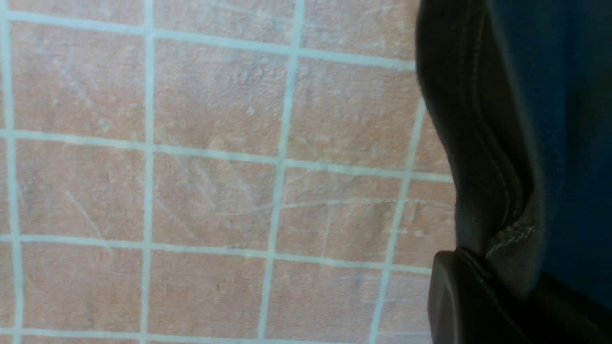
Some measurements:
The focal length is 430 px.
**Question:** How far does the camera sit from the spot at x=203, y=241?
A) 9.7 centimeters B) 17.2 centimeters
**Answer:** B) 17.2 centimeters

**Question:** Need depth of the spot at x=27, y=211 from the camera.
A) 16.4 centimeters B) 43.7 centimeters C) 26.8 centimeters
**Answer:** A) 16.4 centimeters

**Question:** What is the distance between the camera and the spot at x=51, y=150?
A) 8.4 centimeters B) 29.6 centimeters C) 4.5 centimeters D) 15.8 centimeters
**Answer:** D) 15.8 centimeters

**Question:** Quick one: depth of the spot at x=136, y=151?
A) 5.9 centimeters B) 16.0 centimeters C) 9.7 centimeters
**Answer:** B) 16.0 centimeters

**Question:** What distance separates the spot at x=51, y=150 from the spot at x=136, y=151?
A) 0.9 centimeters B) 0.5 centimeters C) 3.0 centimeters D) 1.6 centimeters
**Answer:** C) 3.0 centimeters

